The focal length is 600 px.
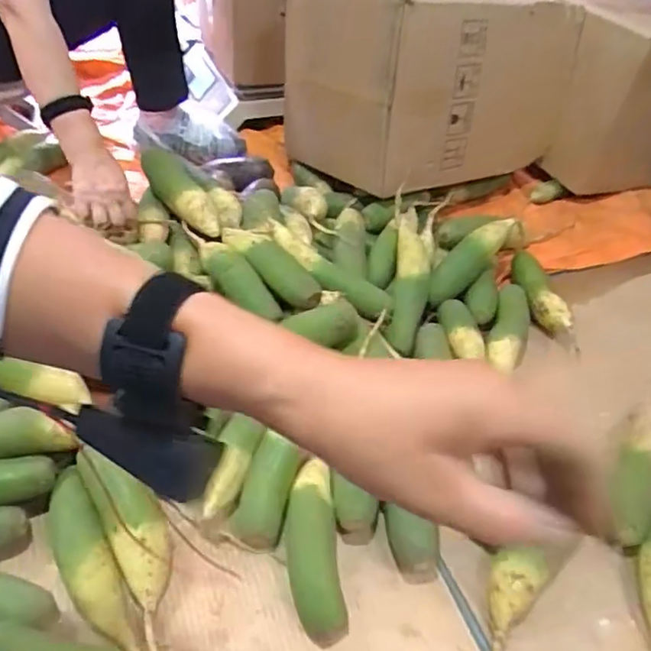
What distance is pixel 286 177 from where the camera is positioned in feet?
4.407

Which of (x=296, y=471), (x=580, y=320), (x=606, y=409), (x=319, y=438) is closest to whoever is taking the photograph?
(x=319, y=438)

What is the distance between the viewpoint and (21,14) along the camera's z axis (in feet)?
2.757

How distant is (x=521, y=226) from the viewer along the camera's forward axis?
107.5cm

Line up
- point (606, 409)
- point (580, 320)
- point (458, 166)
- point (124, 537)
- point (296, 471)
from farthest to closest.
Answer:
point (458, 166)
point (580, 320)
point (606, 409)
point (296, 471)
point (124, 537)

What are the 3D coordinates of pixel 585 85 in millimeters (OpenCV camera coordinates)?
(503, -464, 1153)

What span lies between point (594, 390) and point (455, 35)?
61.2 centimetres

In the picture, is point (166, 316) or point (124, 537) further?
point (124, 537)

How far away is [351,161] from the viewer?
1.168 meters

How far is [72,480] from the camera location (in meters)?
0.714

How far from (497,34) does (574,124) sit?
264mm

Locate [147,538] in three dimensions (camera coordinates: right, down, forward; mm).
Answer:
(-194, 232, 652)

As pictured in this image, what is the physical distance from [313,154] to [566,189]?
1.822 feet

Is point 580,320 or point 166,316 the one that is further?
point 580,320

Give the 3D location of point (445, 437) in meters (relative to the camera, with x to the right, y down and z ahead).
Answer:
(0.044, 0.041, 0.220)

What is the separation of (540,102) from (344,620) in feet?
3.181

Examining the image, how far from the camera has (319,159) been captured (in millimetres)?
1273

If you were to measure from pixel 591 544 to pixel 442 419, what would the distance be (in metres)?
0.628

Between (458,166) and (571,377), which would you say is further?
(458,166)

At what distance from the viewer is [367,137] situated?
3.528ft

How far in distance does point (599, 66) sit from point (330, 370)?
3.801 feet

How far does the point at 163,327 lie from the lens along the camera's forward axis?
24.7 centimetres

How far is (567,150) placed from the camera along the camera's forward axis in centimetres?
122.5
